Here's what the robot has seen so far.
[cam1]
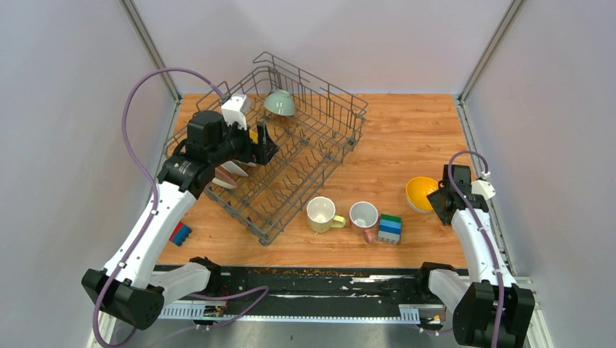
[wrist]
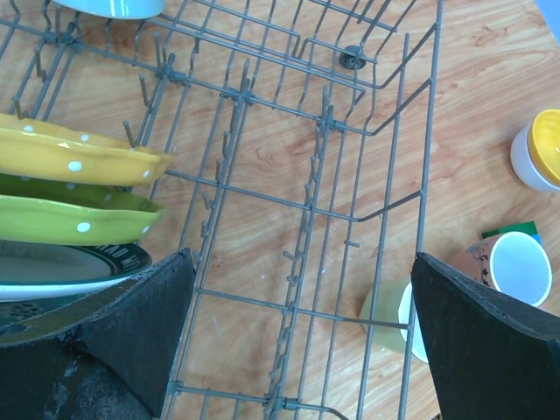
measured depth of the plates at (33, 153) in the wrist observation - 8.3 in
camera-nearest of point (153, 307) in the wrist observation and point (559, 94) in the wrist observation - point (153, 307) in the wrist observation
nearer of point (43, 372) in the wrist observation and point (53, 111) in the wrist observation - point (43, 372) in the wrist observation
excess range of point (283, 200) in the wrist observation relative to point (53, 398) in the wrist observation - 14.5 in
